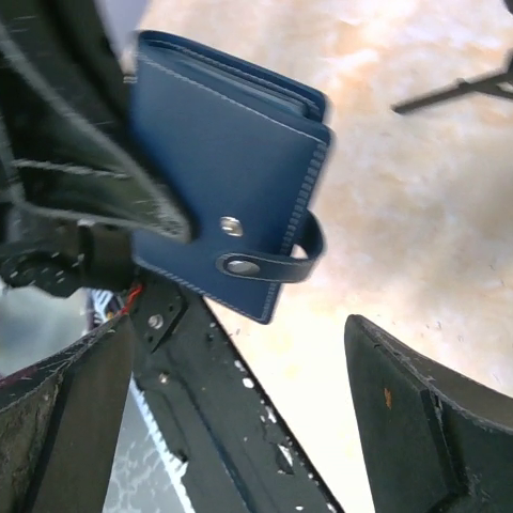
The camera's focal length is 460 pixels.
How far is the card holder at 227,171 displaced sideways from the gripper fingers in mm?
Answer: 5 mm to the left.
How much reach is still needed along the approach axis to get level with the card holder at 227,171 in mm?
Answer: 49 mm.
